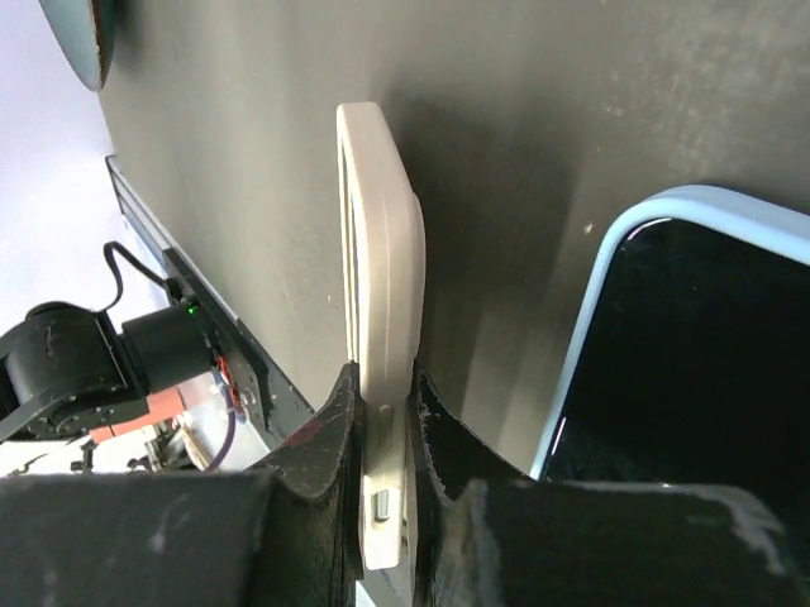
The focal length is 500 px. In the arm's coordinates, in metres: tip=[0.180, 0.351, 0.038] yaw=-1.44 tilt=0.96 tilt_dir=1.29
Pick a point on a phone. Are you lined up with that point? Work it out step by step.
Phone: at (685, 382)
Spot straight below the gripper: (455, 345)
Error right in the image ≈ 0.071 m
Error up in the image ≈ 0.037 m, ignoring height (the point only appears below the landing spot because of the viewpoint)
Image right, in the arm's axes = (cos(yaw), sin(yaw)) = (cos(-1.44), sin(-1.44)) = (0.130, -0.991)
Image up, in the arm's axes = (-sin(yaw), cos(yaw)) = (0.991, 0.130)
Move = error right × image right + error up × image up = 0.071 × (0.130, -0.991) + 0.037 × (0.991, 0.130) = (0.046, -0.066) m
Goal = tip + move = (0.180, 0.351) + (0.046, -0.066) = (0.226, 0.285) m
Length of the move = √(0.046² + (-0.066)²) = 0.080 m
Lined up (within 0.02 m)? 0.080 ≥ 0.02, so no
